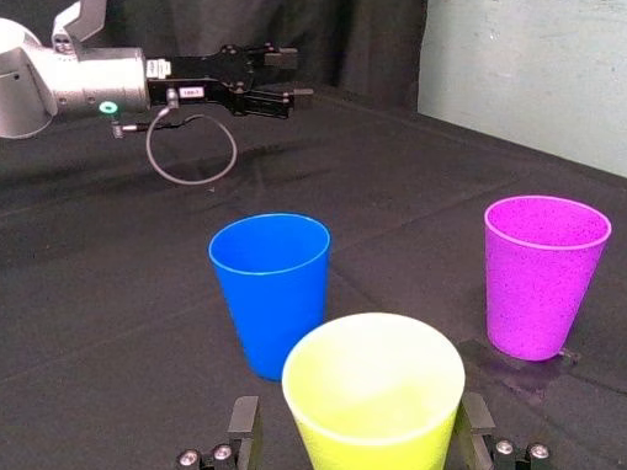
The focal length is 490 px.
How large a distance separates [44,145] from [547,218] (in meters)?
0.67

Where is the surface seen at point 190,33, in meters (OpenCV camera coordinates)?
(-0.214, -0.351, 0.864)

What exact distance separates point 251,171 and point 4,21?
0.26 meters

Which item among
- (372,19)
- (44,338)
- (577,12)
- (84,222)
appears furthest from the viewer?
(372,19)

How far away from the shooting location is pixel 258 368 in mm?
278

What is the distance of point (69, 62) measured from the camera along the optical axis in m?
0.42

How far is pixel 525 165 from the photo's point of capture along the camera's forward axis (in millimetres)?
529

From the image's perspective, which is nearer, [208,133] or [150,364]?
[150,364]

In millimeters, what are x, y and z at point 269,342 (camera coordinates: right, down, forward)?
(-24, 58, 258)

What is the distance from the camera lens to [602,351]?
0.28 metres

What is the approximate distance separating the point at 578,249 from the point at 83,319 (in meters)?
0.32

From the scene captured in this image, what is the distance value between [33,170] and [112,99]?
251 mm

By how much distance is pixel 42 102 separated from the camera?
43.6 centimetres

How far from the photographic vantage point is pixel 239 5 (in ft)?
2.82

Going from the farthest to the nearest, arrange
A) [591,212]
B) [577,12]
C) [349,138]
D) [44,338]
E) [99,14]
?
[577,12]
[349,138]
[99,14]
[44,338]
[591,212]

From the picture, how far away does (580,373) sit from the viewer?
0.872 feet

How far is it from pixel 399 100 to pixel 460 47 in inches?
6.13

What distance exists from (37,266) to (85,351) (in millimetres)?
137

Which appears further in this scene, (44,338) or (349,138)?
(349,138)

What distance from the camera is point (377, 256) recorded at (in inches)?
15.30

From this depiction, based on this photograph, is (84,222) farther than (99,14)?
Yes

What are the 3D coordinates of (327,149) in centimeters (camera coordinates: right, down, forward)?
(1.7, -10.7, 61.4)

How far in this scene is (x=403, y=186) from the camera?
503 millimetres
